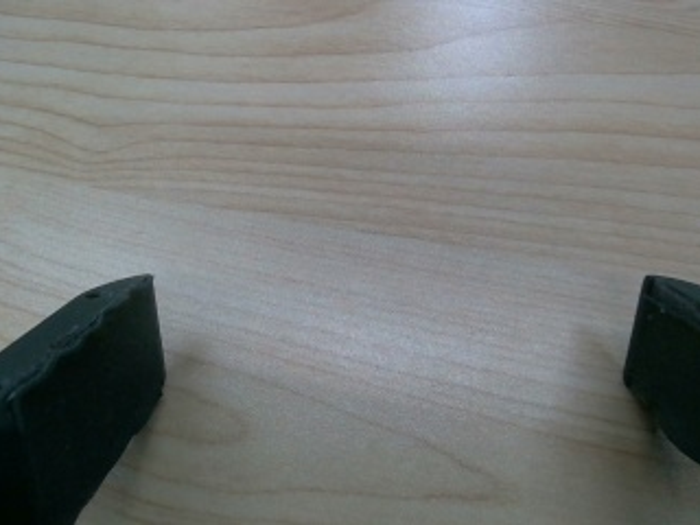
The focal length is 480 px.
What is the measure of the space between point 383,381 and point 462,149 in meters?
0.063

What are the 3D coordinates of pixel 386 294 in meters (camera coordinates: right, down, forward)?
(0.008, 0.007, 0.105)

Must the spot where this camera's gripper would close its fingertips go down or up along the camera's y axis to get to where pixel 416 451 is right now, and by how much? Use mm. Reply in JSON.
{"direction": "down", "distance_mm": 29}

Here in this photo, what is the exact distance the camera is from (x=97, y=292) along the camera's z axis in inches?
2.98

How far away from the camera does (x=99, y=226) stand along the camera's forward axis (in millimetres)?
113

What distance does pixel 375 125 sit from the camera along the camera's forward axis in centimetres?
12.6

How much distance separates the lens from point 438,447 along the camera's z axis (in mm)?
90

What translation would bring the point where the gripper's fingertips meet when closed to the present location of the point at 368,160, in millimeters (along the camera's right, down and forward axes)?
(-5, -32, 9)

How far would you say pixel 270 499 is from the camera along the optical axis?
8.7 cm

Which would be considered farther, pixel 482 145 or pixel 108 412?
pixel 482 145

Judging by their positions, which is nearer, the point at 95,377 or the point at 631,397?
the point at 95,377

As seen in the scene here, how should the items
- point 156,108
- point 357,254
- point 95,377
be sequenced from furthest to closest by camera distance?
point 156,108
point 357,254
point 95,377

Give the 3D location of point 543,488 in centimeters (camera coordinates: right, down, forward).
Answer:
(3.6, 4.2, 8.7)

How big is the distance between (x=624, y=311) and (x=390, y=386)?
0.176 feet

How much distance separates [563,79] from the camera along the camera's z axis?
0.134m

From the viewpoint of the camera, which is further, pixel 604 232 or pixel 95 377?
pixel 604 232

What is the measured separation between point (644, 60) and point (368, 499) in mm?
141

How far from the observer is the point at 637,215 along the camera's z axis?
0.371 feet

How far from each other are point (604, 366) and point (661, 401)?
2.1 cm

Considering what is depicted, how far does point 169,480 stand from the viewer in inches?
3.48

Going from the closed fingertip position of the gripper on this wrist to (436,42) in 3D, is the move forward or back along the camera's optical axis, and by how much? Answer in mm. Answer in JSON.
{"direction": "forward", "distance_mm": 28}

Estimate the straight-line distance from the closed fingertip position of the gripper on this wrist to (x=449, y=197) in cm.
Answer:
2.7

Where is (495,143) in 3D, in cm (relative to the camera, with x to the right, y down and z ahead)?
(3.8, -3.1, 12.3)

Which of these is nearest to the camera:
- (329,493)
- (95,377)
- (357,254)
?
(95,377)

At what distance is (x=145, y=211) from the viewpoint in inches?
4.52

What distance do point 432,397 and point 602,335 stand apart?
3.9 cm

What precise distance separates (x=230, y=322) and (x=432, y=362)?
0.043 meters
